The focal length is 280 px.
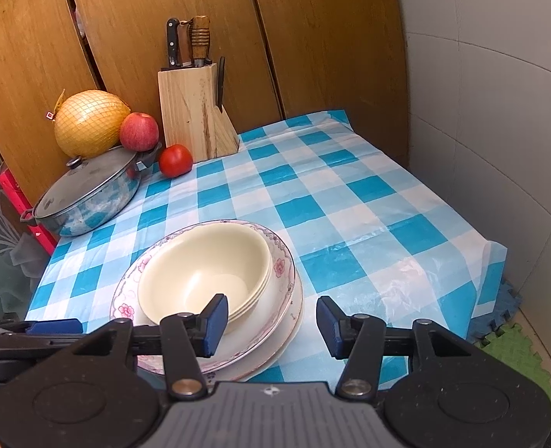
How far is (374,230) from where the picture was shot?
0.334 metres

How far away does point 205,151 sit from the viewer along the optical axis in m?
0.589

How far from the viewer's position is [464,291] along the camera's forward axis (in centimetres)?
25.5

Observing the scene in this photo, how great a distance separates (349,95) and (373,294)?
584 mm

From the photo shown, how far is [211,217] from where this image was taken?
16.67 inches

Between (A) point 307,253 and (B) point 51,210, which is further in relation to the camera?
(B) point 51,210

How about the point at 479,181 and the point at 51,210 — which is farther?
the point at 479,181

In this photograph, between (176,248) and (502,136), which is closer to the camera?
(176,248)

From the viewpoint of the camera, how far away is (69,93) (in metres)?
0.503

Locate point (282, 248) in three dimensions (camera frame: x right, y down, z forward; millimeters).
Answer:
(7, 22, 267)

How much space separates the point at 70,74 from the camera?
0.477 meters

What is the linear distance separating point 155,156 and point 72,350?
54.0 cm

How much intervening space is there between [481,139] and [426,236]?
0.394 meters

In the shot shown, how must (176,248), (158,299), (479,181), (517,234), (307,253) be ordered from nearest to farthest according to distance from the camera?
(158,299), (176,248), (307,253), (517,234), (479,181)

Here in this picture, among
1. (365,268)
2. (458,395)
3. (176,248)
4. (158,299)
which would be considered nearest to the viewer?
(458,395)

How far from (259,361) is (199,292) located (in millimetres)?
93

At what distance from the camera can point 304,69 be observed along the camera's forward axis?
61.3 cm

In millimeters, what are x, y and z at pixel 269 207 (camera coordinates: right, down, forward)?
(-9, -24, 413)

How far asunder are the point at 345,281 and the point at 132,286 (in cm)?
22.3

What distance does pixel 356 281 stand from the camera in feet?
0.918

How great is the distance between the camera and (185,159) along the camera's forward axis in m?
0.551

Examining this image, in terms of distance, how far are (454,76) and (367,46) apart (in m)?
0.228

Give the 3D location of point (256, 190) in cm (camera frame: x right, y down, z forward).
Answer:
(-3.0, -5.4, 45.8)
